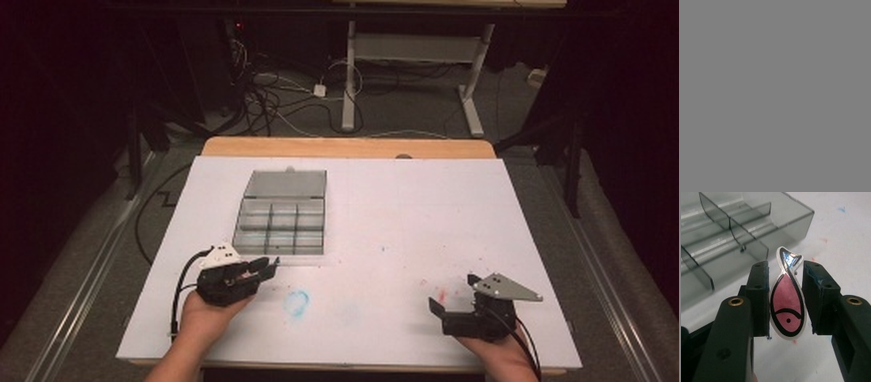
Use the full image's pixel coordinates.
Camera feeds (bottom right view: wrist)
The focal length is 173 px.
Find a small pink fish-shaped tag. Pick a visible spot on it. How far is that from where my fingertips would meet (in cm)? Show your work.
Where the fingertips would meet: at (784, 279), depth ~ 10.8 cm
Small pink fish-shaped tag: at (789, 307), depth ~ 9.3 cm
Forward = object depth - fingertip depth = 9.3 - 10.8 = -1.5 cm
Right of the fingertips ~ 0.2 cm
Down from the fingertips ~ 1.5 cm
Total distance = sqrt(forward**2 + right**2 + down**2) = sqrt((-1.5)**2 + 0.2**2 + 1.5**2) = 2.1 cm
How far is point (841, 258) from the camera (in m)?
0.207
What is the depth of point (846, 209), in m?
0.281
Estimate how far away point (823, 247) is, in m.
0.214
